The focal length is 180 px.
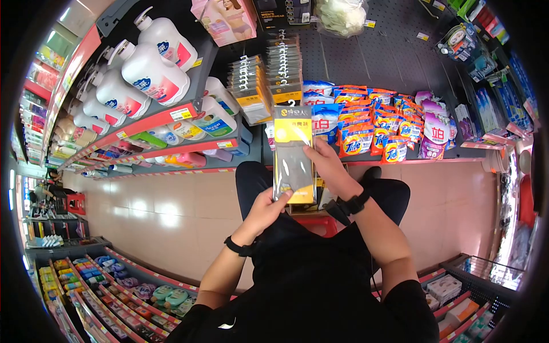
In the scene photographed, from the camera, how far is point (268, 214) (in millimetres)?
393

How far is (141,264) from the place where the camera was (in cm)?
105.9

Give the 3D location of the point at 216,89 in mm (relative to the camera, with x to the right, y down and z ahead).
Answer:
(-184, -250, 468)

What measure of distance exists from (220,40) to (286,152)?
375mm

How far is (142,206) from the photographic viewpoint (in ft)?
4.593

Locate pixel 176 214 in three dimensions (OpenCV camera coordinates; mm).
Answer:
(-963, 395, 1435)

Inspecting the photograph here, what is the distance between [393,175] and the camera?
107.7 cm

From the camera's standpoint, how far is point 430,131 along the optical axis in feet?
2.461

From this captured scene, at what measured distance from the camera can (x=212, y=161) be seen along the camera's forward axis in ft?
3.332

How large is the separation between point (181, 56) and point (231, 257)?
50.0 centimetres

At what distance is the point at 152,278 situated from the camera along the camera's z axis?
1085 millimetres

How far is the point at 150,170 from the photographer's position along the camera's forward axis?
1242 millimetres

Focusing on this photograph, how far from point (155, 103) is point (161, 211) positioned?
1361mm

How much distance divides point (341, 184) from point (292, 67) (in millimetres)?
365

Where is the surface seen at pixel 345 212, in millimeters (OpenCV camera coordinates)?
(157, 92, 380)

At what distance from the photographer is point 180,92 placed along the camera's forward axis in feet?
1.085

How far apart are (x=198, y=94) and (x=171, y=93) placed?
6.7 cm
